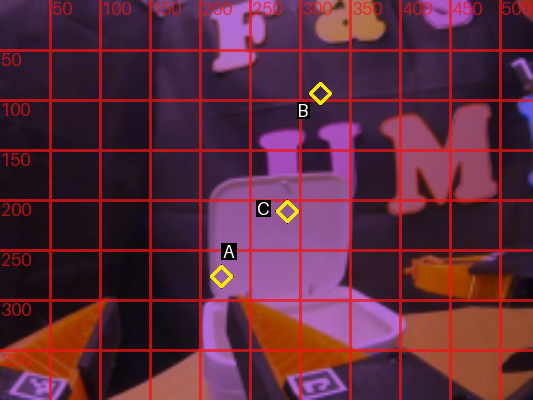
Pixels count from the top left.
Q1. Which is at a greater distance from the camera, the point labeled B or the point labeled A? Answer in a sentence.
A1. I think the point labeled B.

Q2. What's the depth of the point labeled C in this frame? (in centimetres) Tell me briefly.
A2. Roughly 43.4 centimetres.

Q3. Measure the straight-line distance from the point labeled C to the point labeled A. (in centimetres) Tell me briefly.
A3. About 13.4 centimetres.

